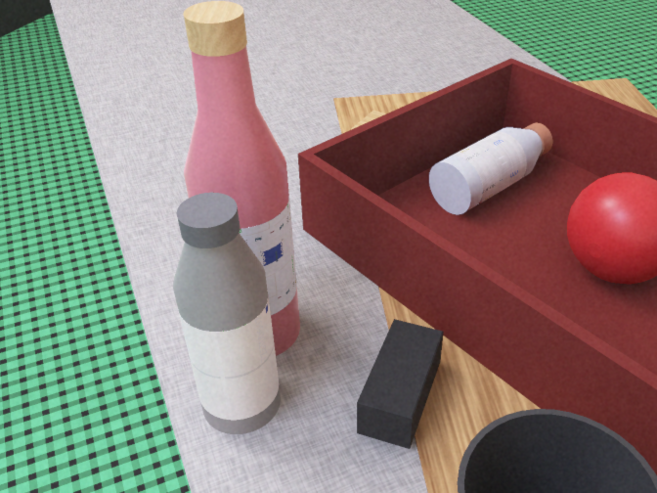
Operator: Camera-to-bottle at (241, 155) range?
[a] 66 cm [b] 38 cm
Robot: [b]
Operator: Camera-to-box at (399, 383) range?
[a] 20 cm [b] 10 cm [c] 41 cm
Robot: [c]
Operator: Camera-to-spot at (152, 306) range?
[a] 106 cm [b] 26 cm [c] 52 cm
Robot: [c]
Operator: Camera-to-spot at (292, 294) range?
[a] 46 cm [b] 21 cm
Robot: [a]
